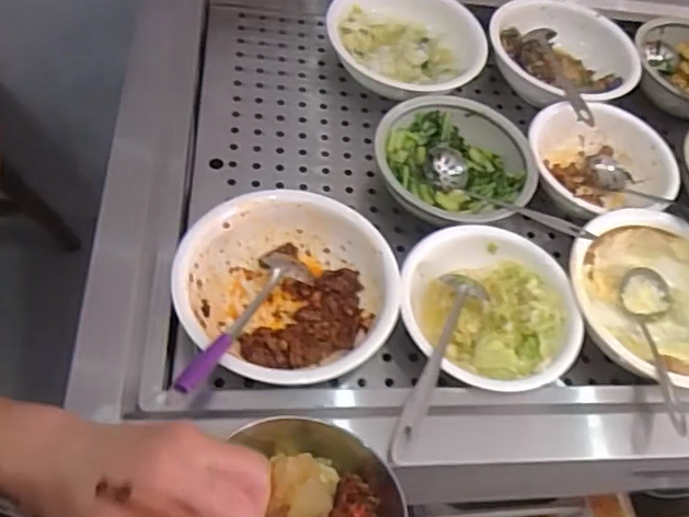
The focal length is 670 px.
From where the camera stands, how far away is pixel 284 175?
0.94 meters

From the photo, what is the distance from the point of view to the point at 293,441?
1.802 ft

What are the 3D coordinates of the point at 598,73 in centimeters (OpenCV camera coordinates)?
(44.0, -31.9, 113.6)

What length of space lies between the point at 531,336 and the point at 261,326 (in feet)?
1.04

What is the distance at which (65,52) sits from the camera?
50.14 inches

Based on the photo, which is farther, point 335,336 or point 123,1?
point 123,1

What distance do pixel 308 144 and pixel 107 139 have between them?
647mm

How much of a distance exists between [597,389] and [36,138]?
1.25 metres

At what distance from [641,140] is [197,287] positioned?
0.69 metres

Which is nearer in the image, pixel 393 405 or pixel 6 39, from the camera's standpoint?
pixel 393 405

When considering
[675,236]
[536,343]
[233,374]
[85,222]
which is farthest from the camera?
[85,222]

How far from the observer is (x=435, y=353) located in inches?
28.58

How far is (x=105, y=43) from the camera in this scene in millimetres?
1272

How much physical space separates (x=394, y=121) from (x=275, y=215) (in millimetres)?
238

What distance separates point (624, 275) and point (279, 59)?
614 millimetres

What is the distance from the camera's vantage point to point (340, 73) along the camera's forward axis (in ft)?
3.52

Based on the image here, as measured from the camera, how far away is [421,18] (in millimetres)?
1101

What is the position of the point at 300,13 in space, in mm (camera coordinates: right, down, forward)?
(-73, -409, 1126)

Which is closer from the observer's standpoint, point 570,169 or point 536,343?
point 536,343

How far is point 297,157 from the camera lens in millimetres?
965

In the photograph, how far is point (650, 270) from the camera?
0.87 meters

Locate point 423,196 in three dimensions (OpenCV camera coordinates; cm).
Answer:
(10.2, -8.0, 86.2)

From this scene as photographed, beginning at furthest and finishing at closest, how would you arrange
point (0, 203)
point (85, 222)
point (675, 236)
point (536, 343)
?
point (85, 222) > point (0, 203) > point (675, 236) > point (536, 343)
